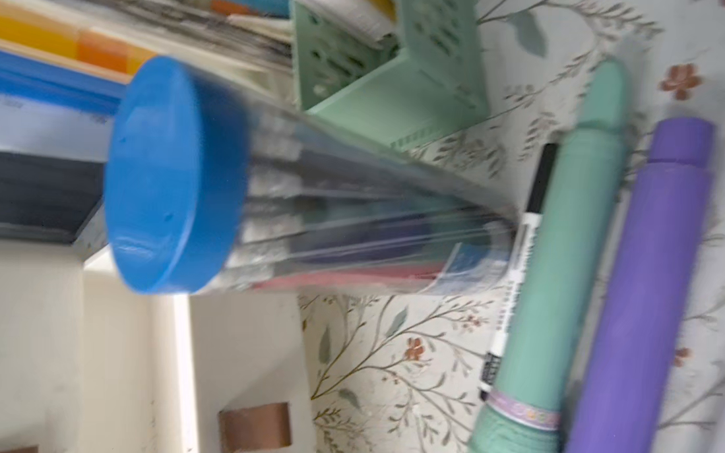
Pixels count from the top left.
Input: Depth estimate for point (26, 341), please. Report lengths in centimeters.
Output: 28.5cm
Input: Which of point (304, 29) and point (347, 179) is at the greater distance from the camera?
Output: point (304, 29)
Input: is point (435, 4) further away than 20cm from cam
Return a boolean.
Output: true
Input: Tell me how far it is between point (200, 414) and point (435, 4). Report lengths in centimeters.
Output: 24.5cm
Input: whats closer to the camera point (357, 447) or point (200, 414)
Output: point (200, 414)
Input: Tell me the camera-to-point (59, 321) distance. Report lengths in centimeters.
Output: 30.2cm
